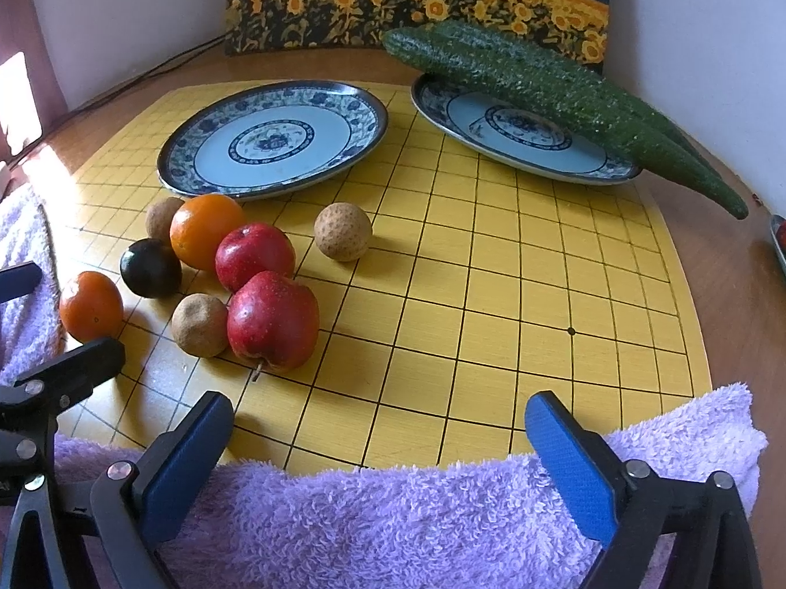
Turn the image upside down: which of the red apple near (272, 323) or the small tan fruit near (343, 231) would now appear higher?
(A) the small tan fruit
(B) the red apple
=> (B)
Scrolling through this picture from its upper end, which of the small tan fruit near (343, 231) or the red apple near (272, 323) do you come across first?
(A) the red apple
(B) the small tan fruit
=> (B)
